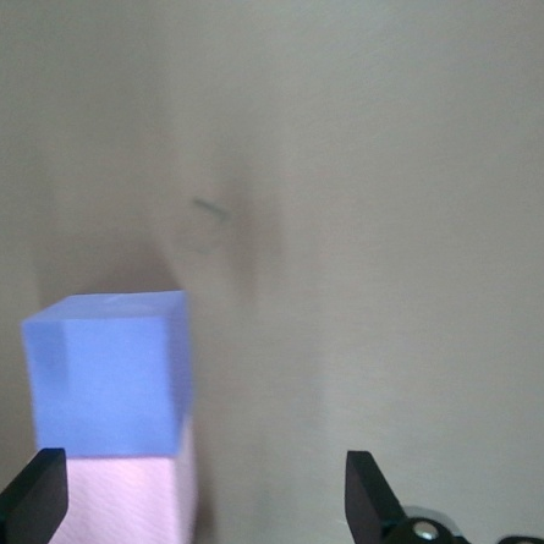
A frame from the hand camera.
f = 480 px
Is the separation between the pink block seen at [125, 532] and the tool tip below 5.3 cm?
Nope
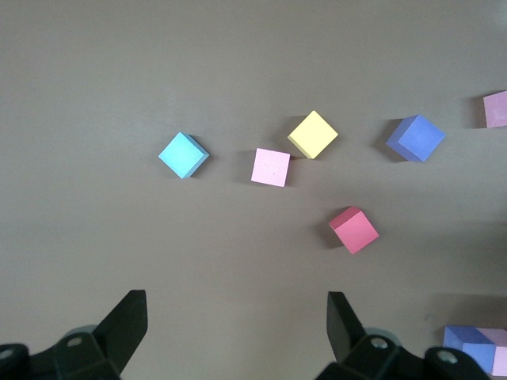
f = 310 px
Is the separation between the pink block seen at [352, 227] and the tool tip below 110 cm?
Yep
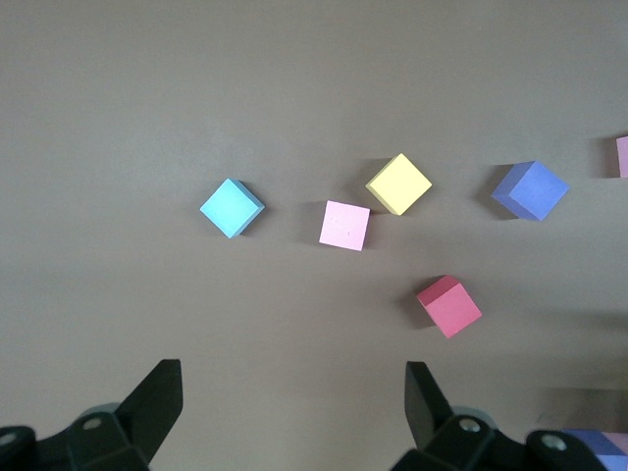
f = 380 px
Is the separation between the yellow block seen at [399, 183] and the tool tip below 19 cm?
Nope
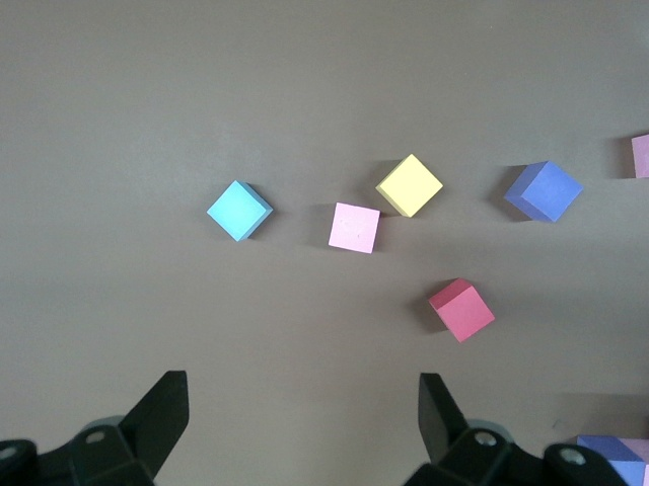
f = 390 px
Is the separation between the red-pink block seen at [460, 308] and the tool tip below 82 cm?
Yep
